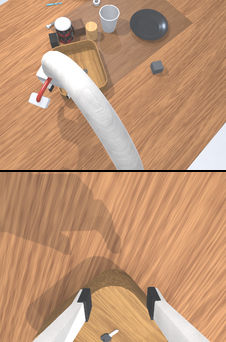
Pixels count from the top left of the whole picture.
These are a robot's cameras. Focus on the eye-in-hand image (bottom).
Quick one: depth of the point at [99, 212] in cm? Return JSON.
=> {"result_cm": 23.6}
What's the depth of the point at [65, 210] in this frame in cm? Return JSON.
=> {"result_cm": 23.7}
What is the range offset of the point at [139, 339] behind the point at [1, 259] in cm? Return JSON.
=> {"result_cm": 3.9}
